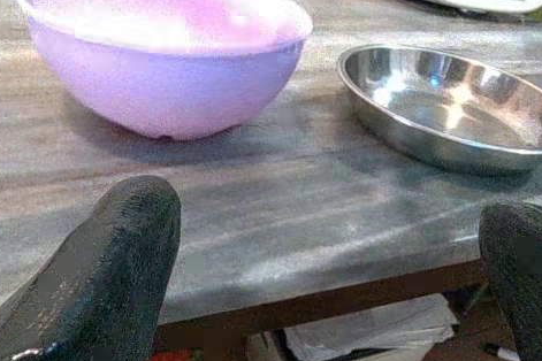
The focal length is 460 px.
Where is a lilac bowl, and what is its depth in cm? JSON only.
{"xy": [178, 55], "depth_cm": 18.7}
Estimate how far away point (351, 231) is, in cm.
21.5
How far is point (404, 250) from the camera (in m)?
0.22
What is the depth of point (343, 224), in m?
0.22
